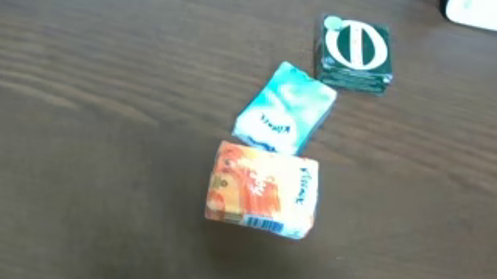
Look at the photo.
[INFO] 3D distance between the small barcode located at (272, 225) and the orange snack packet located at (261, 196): 22 mm
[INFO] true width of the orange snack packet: 75 mm
